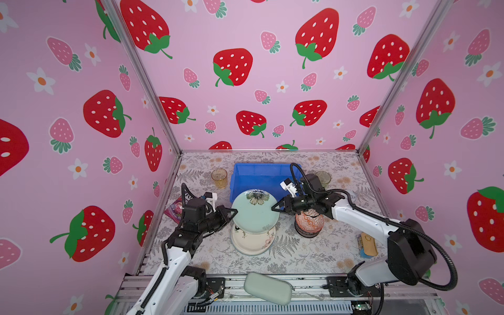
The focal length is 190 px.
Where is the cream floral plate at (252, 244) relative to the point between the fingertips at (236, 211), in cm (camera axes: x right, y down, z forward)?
6.4, 16.0, 5.6
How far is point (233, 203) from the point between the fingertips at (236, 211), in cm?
3.4
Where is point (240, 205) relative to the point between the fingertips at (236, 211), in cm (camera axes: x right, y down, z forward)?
1.2, -1.8, 2.8
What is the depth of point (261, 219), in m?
0.77
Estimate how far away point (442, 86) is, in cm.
71.4
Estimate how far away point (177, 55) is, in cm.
84.7
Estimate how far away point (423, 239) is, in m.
0.45
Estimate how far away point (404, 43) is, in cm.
81.3
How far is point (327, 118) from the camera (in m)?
1.10
